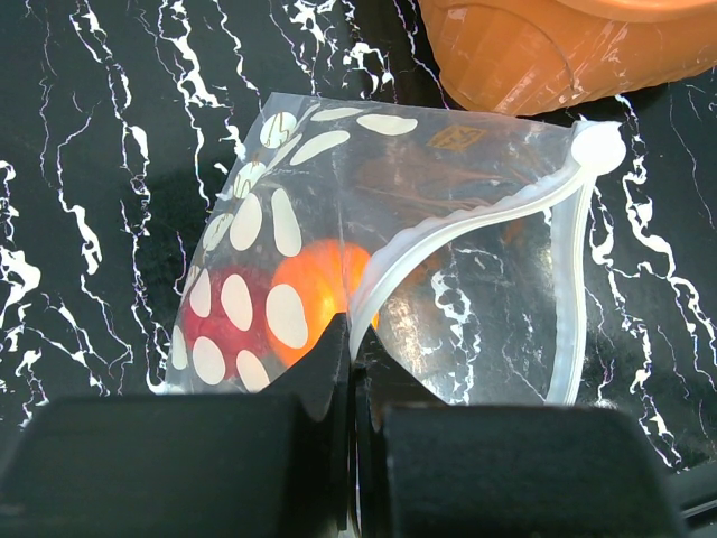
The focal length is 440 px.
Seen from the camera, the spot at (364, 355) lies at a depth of 11 centimetres.
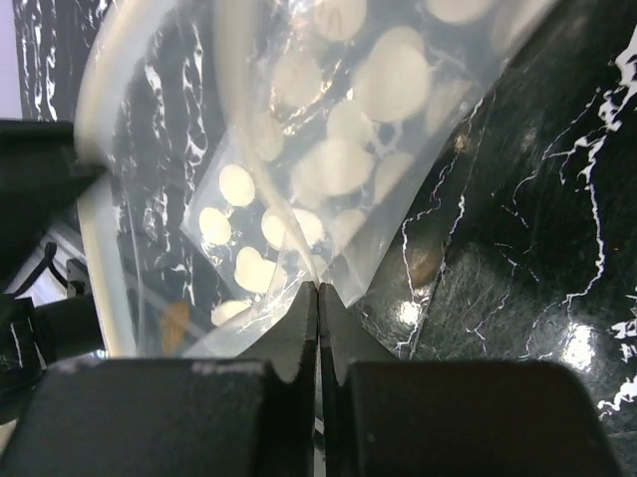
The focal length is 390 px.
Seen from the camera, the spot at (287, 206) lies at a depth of 24 centimetres.
